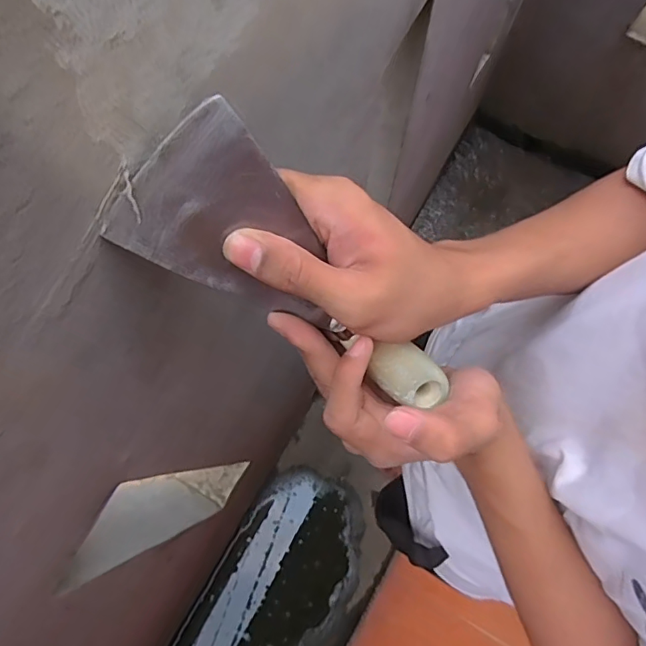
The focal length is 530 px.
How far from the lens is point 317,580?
1.432 meters

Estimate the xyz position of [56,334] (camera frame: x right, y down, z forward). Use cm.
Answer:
(-10.9, 0.5, 21.5)

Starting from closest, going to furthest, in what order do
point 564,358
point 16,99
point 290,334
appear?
point 16,99 → point 290,334 → point 564,358

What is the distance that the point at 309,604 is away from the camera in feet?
4.635

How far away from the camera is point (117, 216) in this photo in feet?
0.680

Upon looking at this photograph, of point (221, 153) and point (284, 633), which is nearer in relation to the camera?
point (221, 153)

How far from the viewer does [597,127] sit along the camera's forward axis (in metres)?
1.443

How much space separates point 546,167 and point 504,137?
16.8 cm

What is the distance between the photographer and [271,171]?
0.735 ft

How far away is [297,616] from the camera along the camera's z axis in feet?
4.628

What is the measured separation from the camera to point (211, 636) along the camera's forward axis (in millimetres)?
1409

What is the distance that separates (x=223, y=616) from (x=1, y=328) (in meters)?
1.475

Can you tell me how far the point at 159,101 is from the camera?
20.3 centimetres

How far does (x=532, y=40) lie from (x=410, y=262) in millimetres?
1330

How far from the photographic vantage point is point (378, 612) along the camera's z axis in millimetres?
1396

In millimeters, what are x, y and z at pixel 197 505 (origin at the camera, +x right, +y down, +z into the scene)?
(-221, 322, 928)

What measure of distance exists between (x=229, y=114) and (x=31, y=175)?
0.257 ft

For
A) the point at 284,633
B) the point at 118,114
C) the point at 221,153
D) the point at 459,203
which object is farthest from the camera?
the point at 459,203

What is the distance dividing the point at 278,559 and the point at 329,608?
0.606ft

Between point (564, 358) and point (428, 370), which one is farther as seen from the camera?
point (564, 358)

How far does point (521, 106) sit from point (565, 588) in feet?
4.724

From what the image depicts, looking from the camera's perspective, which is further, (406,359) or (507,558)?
(507,558)

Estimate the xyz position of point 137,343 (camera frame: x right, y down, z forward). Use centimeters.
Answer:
(-10.8, 1.2, 30.5)
